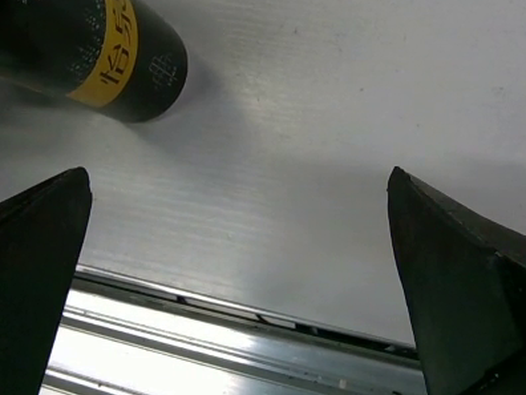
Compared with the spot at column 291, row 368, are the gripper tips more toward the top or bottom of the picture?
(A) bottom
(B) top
B
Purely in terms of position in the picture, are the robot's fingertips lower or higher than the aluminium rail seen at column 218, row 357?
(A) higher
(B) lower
A
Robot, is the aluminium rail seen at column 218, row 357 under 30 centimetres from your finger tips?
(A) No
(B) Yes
B
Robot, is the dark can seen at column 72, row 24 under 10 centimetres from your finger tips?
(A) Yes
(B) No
A
